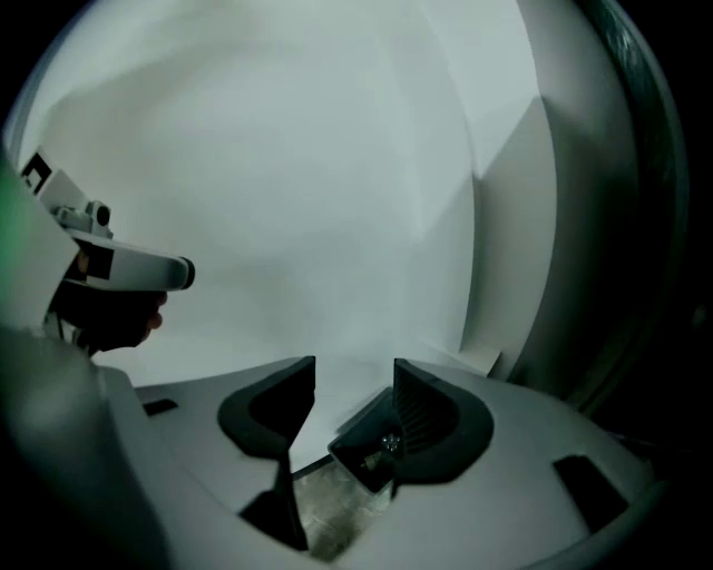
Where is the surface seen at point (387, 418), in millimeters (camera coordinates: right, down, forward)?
(96, 431, 433)

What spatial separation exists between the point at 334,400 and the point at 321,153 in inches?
22.31

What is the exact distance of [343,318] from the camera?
0.36m

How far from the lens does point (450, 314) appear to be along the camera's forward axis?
0.42m

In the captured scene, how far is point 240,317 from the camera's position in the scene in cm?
24.1

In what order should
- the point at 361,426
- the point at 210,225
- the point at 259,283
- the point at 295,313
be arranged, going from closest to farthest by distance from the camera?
the point at 210,225
the point at 259,283
the point at 295,313
the point at 361,426

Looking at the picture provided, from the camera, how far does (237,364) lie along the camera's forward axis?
247mm

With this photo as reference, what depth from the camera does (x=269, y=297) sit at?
26.5 centimetres

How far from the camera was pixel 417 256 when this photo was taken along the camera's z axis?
454mm

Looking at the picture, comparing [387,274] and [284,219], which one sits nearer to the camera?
[284,219]

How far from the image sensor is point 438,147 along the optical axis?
304mm

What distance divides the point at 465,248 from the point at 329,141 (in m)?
0.36

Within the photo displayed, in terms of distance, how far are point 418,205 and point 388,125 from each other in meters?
0.21

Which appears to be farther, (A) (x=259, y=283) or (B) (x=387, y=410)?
(B) (x=387, y=410)

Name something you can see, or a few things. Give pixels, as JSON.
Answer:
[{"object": "speckled floor", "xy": [329, 519]}, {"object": "small dark open-topped box", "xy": [373, 445]}]

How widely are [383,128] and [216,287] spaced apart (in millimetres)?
466

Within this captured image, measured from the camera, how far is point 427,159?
1.104 feet

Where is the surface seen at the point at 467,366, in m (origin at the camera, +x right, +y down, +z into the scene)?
(0.312, 0.245, 0.391)
